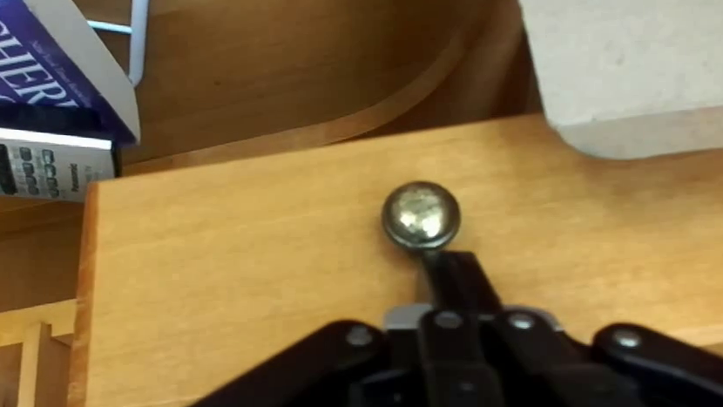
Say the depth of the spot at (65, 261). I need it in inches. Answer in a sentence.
Relative to the camera, the spot at (65, 261) sits at a depth of 18.9in.
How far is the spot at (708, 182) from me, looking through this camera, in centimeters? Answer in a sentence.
In camera coordinates, the spot at (708, 182) has a depth of 19.0cm.
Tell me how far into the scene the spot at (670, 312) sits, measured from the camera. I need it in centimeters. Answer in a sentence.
The z-distance from the camera to the spot at (670, 312) is 17.2cm.
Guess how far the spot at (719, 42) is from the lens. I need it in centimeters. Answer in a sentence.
The estimated depth of the spot at (719, 42) from the camera is 17.8cm.
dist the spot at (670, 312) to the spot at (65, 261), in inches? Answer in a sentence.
The direct distance between the spot at (670, 312) and the spot at (65, 261) works out to 17.2in.
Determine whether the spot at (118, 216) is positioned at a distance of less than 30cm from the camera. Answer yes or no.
yes
